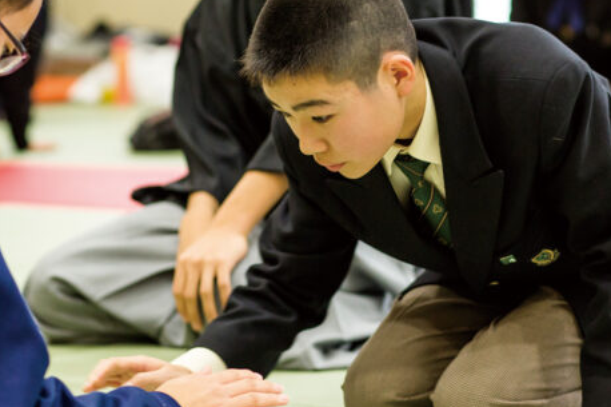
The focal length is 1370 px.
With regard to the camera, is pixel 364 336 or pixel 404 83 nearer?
pixel 404 83

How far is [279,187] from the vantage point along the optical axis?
120 inches

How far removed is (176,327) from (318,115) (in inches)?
52.0

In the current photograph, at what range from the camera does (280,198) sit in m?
3.08

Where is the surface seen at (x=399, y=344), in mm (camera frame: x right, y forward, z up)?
(178, 2591, -267)

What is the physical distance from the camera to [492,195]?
2.26m

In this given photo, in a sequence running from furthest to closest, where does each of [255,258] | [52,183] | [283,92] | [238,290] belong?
[52,183], [255,258], [238,290], [283,92]

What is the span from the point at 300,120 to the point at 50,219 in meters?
3.19

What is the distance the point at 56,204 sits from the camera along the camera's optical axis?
5484mm

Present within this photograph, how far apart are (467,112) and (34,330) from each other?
0.95m

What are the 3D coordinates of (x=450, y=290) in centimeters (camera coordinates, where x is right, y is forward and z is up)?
(28, 267, -17)

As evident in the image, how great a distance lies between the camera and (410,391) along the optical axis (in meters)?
2.49

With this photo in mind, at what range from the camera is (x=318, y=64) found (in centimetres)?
206

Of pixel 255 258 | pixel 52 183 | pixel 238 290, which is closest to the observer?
pixel 238 290

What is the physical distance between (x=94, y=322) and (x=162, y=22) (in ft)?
26.0

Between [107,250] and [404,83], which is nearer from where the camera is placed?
[404,83]

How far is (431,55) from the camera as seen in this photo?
7.39 feet

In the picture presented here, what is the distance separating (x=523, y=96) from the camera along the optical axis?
220 cm

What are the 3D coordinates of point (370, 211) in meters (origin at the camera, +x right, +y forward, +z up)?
(0.11, 2.36, -0.01)

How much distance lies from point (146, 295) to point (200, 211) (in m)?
0.26

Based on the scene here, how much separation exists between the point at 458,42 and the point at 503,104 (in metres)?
0.16

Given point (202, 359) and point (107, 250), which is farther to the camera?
point (107, 250)

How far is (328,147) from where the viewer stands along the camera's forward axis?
2126 mm
